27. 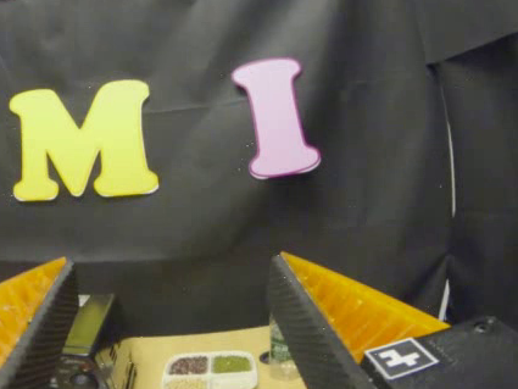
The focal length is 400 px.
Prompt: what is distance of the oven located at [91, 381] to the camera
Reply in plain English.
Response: Roughly 447 millimetres.

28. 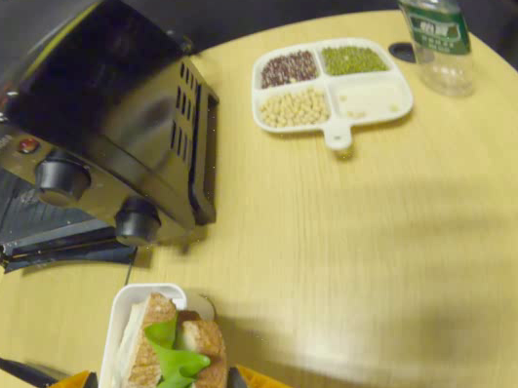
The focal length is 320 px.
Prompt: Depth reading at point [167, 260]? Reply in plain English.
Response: I'd estimate 277 millimetres.

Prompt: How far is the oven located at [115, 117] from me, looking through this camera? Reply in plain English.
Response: Somewhere near 193 millimetres.

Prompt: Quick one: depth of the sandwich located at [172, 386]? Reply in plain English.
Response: Estimated at 94 millimetres.

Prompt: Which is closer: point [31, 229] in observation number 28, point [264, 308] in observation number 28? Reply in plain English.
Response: It looks like point [264, 308] in observation number 28 is nearer.

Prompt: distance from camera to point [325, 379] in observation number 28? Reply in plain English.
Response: I'd estimate 175 millimetres.

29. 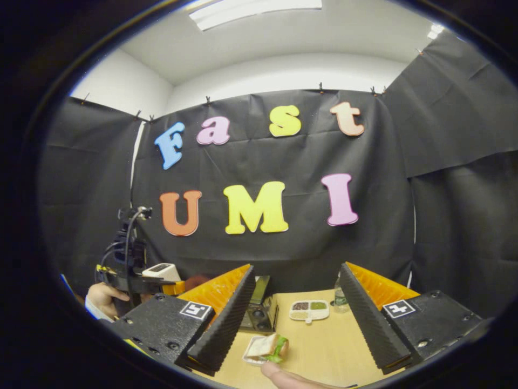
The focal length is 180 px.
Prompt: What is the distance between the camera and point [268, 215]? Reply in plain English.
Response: Maybe 944 millimetres.

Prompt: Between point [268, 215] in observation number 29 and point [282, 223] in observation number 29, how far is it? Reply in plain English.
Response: Just about 87 millimetres.

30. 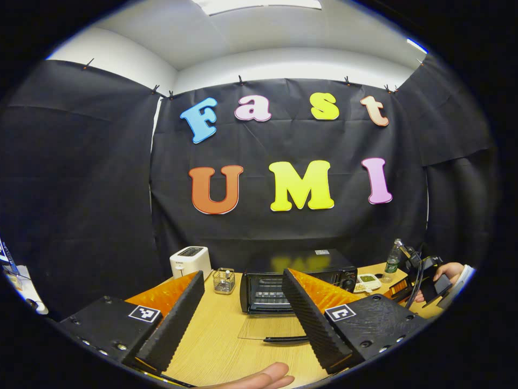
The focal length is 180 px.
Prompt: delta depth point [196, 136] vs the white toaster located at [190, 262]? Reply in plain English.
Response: Approximately 357 millimetres.

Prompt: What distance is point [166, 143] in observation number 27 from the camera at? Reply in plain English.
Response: The depth is 884 millimetres.

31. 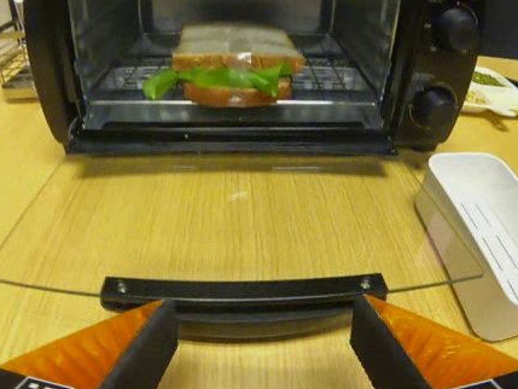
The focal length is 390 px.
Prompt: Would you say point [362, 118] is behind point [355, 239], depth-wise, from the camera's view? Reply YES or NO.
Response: YES

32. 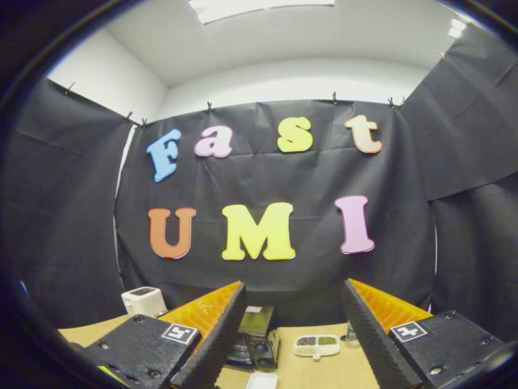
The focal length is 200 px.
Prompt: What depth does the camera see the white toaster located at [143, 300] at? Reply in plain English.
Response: That's 691 millimetres.

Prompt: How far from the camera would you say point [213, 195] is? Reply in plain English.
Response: 1047 millimetres, roughly.

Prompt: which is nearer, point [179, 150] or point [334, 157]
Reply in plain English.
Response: Pretty sure it's point [334, 157].

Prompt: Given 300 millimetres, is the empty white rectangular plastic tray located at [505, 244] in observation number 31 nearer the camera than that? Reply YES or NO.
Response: YES

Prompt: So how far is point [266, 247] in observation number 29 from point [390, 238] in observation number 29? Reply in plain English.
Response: 719 millimetres

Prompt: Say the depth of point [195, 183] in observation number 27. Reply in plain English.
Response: Approximately 899 millimetres.

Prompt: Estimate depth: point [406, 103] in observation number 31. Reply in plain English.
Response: Somewhere near 264 millimetres.

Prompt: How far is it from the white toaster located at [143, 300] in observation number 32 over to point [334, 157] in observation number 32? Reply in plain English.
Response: Best guess: 1275 millimetres.

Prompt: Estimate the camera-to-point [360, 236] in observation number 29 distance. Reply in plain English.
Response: Approximately 815 millimetres.

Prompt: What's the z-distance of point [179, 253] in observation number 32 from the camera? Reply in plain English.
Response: Looks like 968 millimetres.

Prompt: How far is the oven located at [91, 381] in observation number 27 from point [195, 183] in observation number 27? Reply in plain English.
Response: 562 millimetres or so.

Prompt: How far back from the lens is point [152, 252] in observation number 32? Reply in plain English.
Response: Around 989 millimetres.

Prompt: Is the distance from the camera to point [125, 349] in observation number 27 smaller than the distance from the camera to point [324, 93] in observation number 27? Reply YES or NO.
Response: YES

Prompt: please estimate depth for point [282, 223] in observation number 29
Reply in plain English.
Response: Roughly 921 millimetres from the viewpoint.

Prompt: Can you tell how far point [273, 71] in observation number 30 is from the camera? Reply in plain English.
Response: The depth is 988 millimetres.

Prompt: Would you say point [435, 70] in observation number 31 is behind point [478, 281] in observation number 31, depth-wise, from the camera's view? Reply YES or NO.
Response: YES

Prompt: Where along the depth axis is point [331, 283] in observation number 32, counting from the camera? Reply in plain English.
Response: It's about 790 millimetres away.

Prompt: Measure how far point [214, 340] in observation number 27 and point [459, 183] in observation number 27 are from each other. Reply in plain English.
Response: That's roughly 762 millimetres.

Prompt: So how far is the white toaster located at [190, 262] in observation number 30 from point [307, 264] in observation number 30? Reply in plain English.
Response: Around 410 millimetres.

